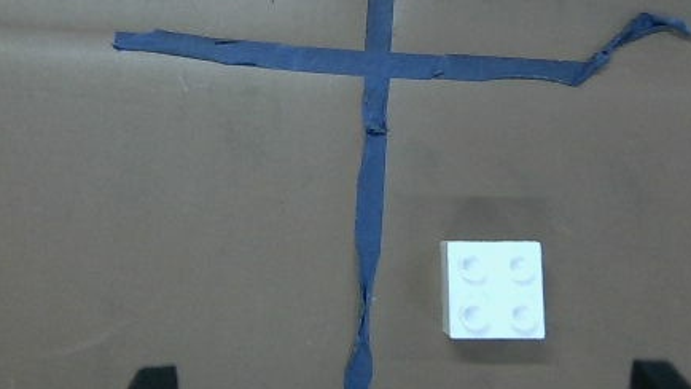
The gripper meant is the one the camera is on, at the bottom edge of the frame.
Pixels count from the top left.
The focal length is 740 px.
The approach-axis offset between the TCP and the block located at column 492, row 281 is 9.1 cm.
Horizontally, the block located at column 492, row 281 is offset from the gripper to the right.
